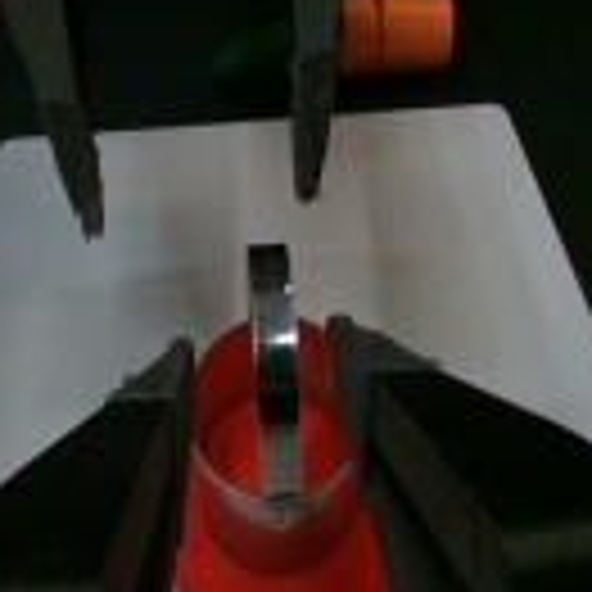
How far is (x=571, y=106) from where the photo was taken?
38.6 cm

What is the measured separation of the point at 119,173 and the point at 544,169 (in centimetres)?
21.4

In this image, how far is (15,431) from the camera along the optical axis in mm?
276

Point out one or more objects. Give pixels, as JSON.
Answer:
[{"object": "cutter", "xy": [273, 549]}]

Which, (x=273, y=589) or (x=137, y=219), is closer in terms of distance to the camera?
(x=273, y=589)

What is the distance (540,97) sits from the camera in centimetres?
39.0

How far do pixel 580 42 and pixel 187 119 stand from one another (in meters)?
0.231

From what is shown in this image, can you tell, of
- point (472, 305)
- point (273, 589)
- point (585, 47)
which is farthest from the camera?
point (585, 47)

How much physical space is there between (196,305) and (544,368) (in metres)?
0.146

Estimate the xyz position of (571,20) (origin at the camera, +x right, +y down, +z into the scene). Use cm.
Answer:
(16.6, -12.5, 43.0)

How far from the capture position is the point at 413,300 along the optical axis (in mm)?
311

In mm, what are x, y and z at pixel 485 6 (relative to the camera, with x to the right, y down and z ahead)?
(117, -134, 439)

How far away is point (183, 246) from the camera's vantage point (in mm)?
331

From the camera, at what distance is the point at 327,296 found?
1.028ft

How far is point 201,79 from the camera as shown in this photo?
0.405m

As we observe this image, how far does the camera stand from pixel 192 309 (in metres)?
0.310

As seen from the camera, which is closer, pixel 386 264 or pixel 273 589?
pixel 273 589

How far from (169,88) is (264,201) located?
0.095m
